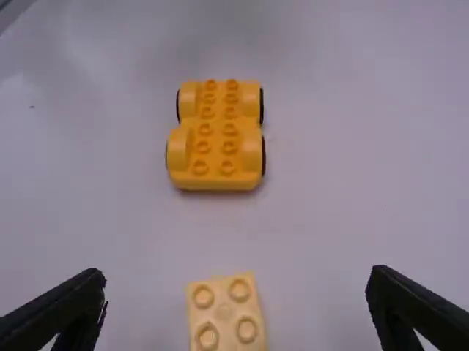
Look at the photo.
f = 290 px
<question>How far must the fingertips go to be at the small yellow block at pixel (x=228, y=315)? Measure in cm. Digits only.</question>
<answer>3.9</answer>
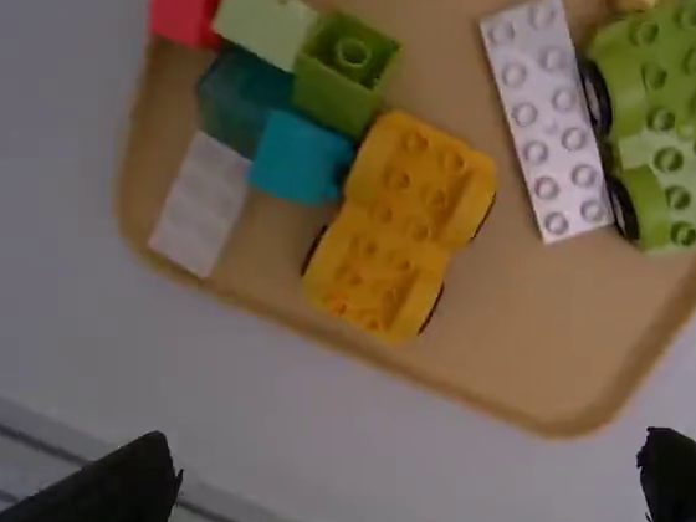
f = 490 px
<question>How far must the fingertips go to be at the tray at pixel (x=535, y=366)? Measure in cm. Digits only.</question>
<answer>16.7</answer>
